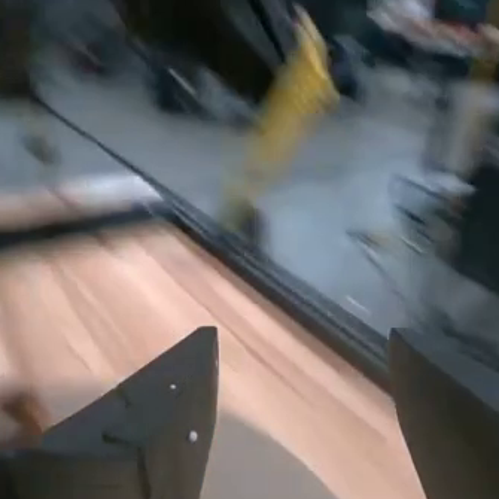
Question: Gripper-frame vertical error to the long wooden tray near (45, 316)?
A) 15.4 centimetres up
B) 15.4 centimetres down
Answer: B) 15.4 centimetres down

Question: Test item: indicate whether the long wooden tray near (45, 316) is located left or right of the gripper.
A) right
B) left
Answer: B) left

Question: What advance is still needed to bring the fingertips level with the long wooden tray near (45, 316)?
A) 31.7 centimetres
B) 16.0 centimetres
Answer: A) 31.7 centimetres

